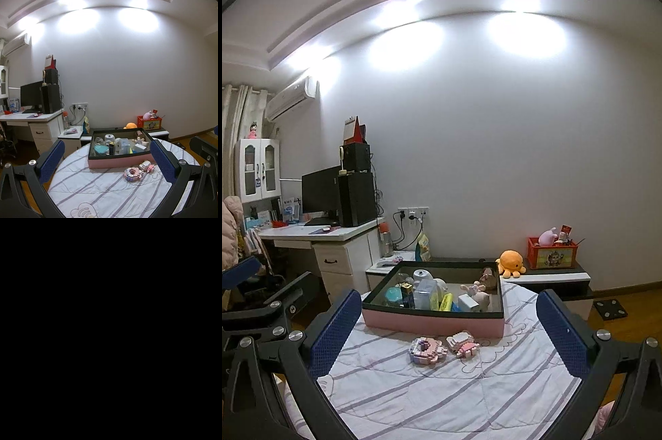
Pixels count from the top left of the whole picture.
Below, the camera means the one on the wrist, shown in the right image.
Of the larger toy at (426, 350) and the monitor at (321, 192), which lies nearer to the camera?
The larger toy
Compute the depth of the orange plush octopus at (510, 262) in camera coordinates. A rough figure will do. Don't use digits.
One hundred nineteen centimetres
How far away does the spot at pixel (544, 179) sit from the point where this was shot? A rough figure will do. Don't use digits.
One hundred thirty-four centimetres
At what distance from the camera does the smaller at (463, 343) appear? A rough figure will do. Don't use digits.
Thirty centimetres
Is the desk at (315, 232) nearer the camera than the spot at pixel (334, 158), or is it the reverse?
The desk at (315, 232)
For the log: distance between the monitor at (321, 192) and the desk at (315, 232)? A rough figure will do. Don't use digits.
Forty-seven centimetres
